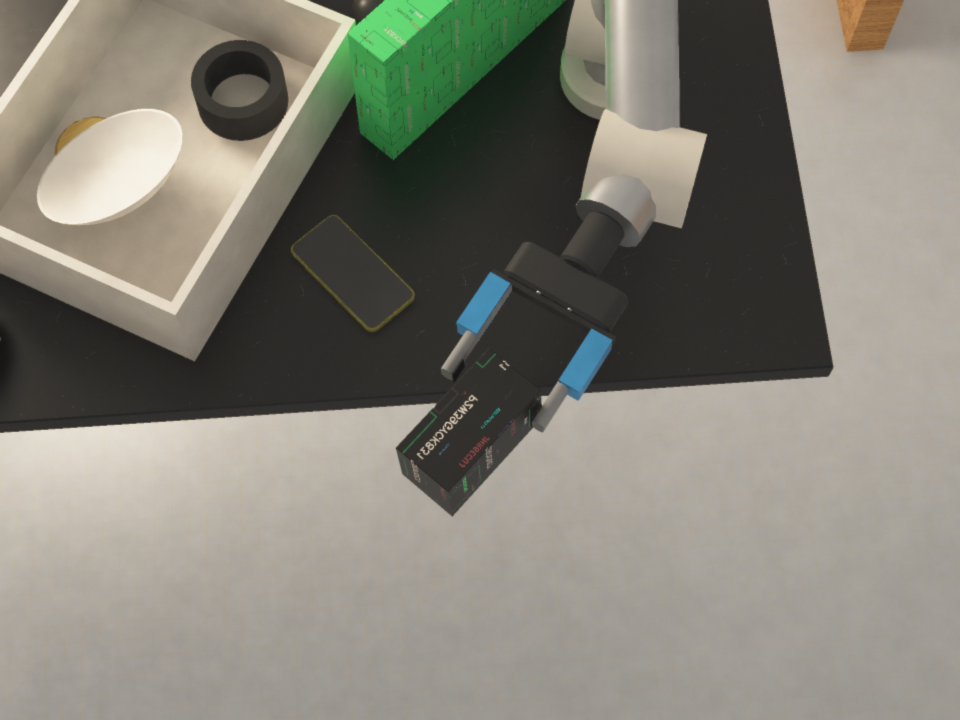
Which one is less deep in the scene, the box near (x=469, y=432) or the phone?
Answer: the box
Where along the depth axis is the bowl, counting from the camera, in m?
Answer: 1.74 meters
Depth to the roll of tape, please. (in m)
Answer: 1.82 meters
